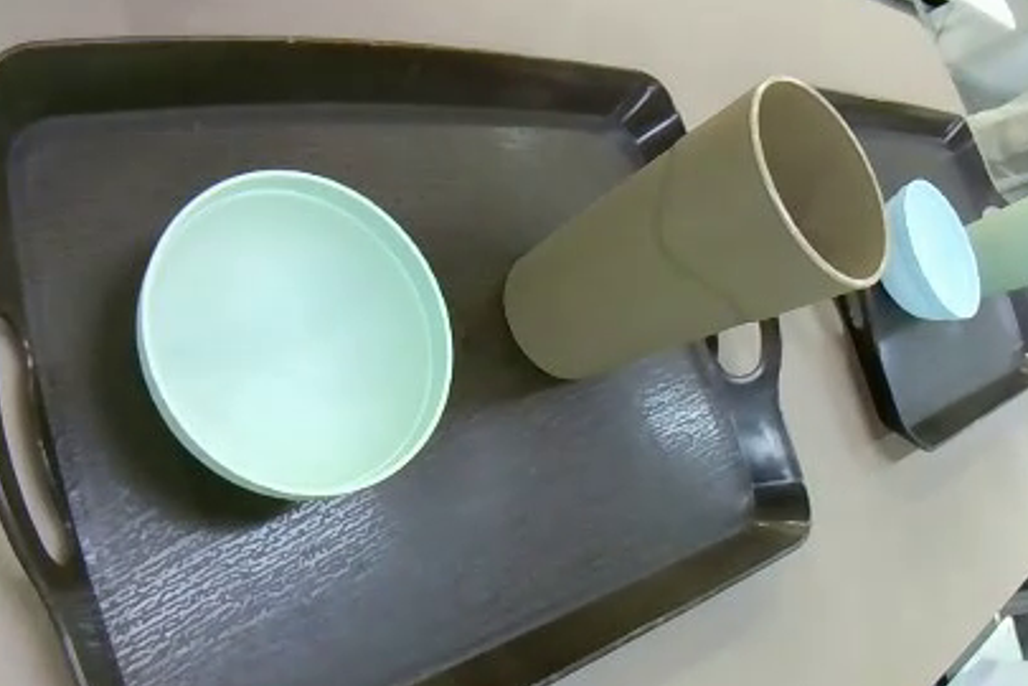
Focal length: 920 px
Prompt: I'd like the distance from the camera to the tall tan-brown handleless cup at <755, 219>.
Response: about 324 mm

Prompt: Does the tall tan-brown handleless cup at <755, 219> stretch wider than 200 mm? Return a boolean.
Response: false

